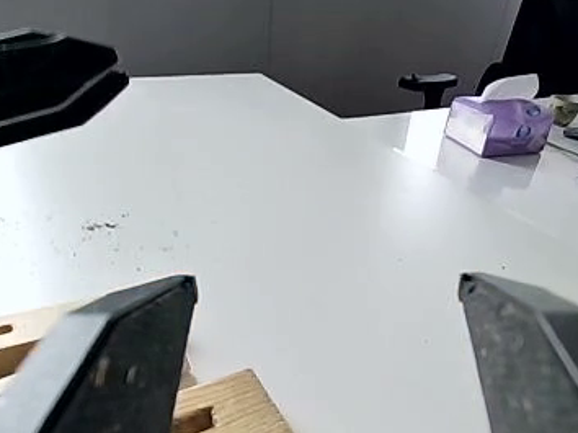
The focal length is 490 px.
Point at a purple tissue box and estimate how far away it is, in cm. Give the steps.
Pixel: (493, 128)
Edges: (446, 125), (549, 129)
Apparent span = √((549 - 446)² + (129 - 125)²) = 103 px
True span ≈ 14.9 cm
Depth = focal length · true span / apparent span = 490 · 14.9 / 103 = 70.9 cm
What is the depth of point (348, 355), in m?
0.344
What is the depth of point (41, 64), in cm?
18.0
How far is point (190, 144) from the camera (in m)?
0.624
